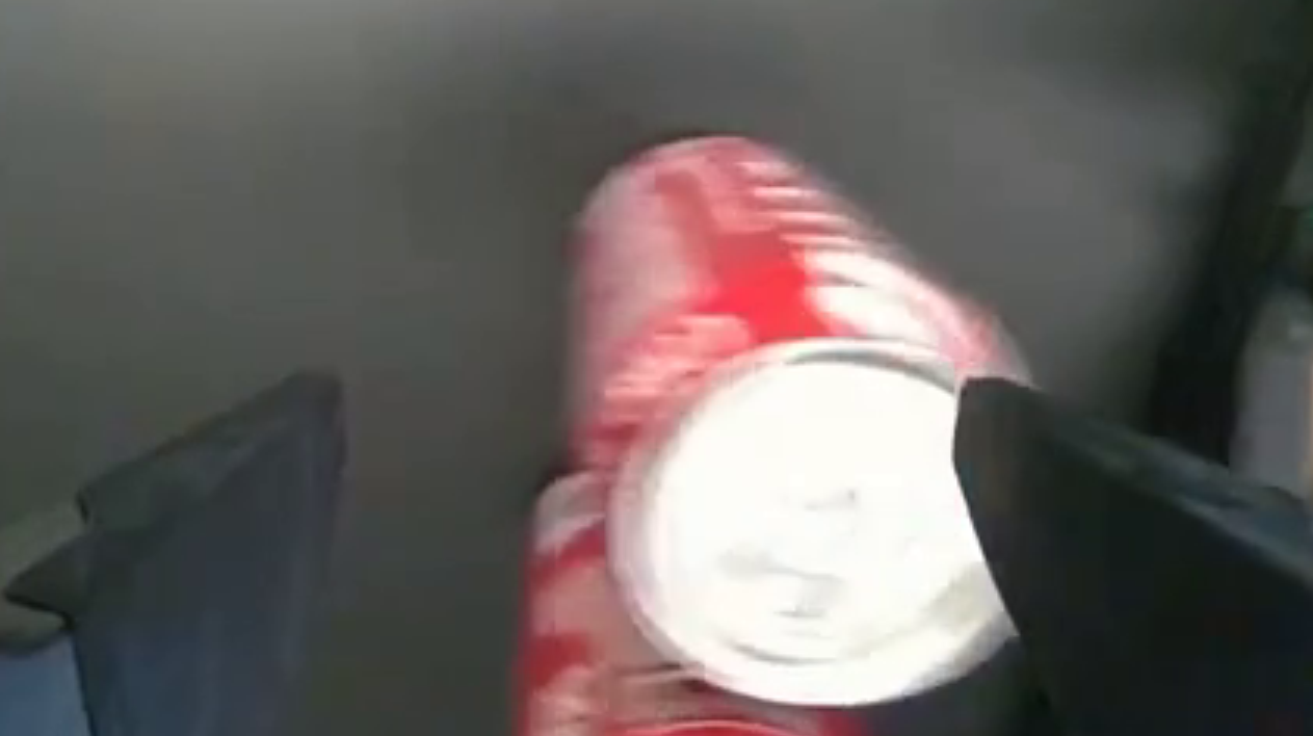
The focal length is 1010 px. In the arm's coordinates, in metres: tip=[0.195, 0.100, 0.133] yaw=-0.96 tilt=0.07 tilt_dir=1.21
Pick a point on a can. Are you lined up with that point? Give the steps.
Can: pixel (628, 725)
Going straight down, the gripper lands at: (628, 137)
Error right in the picture ≈ -0.001 m
Error up in the picture ≈ -0.074 m
Picture right, in the arm's axes = (cos(yaw), sin(yaw)) = (cos(-0.96), sin(-0.96)) = (0.574, -0.819)
Picture up, in the arm's axes = (-sin(yaw), cos(yaw)) = (0.819, 0.574)
Move = error right × picture right + error up × picture up = -0.001 × (0.574, -0.819) + (-0.074) × (0.819, 0.574) = (-0.061, -0.042) m
Goal = tip + move = (0.195, 0.100) + (-0.061, -0.042) = (0.134, 0.058) m
Distance to move = √((-0.061)² + (-0.042)²) = 0.074 m
Lined up (within 0.02 m)? 0.074 ≥ 0.02, so no
